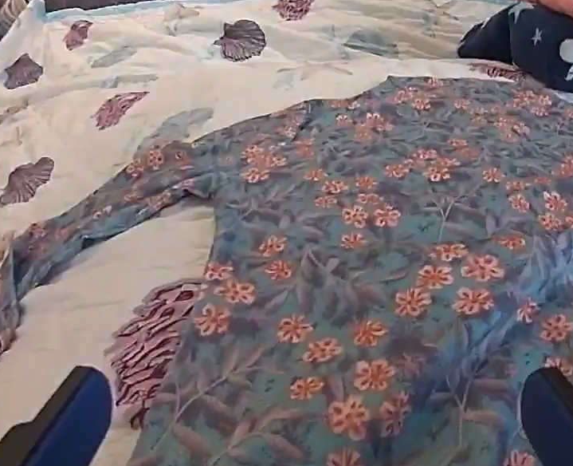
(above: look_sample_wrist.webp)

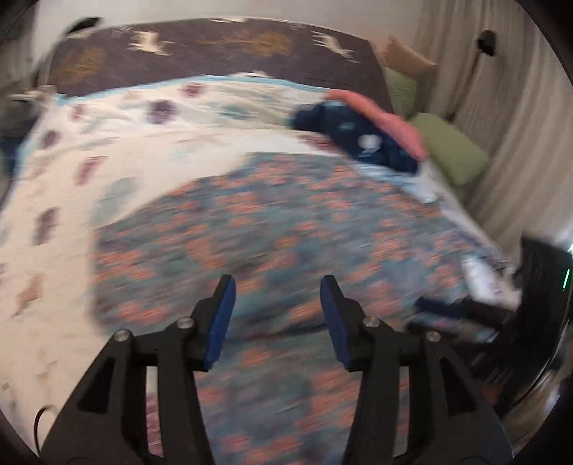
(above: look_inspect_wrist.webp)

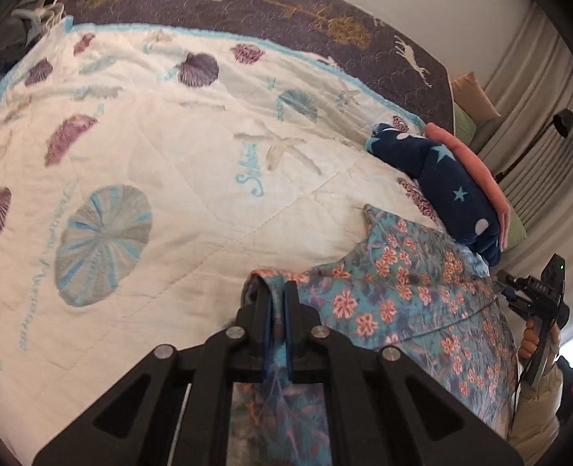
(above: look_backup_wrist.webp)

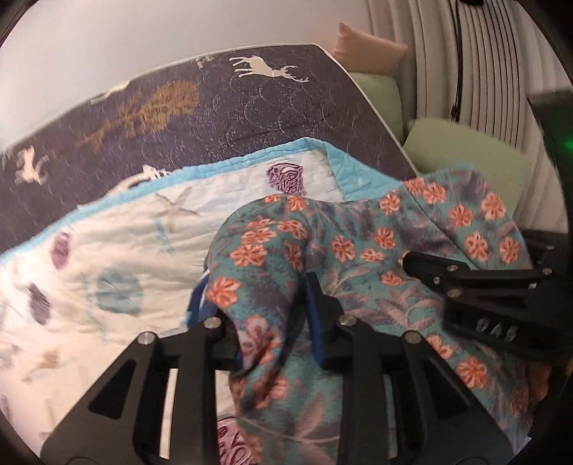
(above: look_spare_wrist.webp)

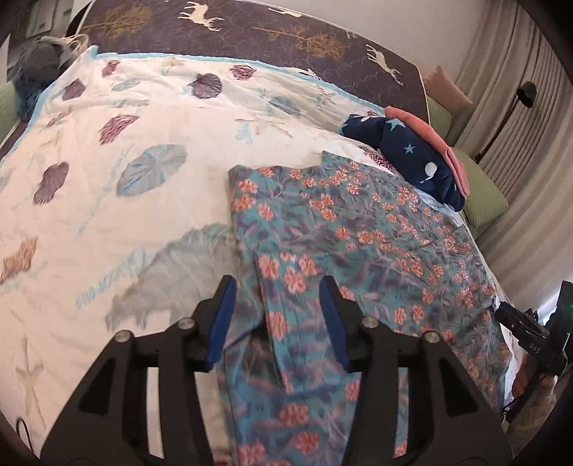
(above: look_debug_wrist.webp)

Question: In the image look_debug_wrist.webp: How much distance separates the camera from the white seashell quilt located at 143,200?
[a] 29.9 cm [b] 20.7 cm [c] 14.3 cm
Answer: b

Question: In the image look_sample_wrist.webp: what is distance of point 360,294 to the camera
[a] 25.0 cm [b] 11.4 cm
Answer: a

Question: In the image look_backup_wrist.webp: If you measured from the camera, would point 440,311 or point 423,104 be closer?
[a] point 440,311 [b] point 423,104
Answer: a

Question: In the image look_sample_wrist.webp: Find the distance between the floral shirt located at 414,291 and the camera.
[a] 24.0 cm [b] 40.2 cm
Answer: a

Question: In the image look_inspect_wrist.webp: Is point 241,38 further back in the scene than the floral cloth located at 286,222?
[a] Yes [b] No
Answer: a

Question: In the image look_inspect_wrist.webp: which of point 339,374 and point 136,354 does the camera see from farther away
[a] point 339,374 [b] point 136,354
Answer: a

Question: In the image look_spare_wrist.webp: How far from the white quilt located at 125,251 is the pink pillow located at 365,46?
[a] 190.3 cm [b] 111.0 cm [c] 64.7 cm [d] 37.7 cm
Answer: b

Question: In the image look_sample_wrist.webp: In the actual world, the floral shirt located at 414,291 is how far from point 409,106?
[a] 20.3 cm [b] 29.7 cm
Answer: b

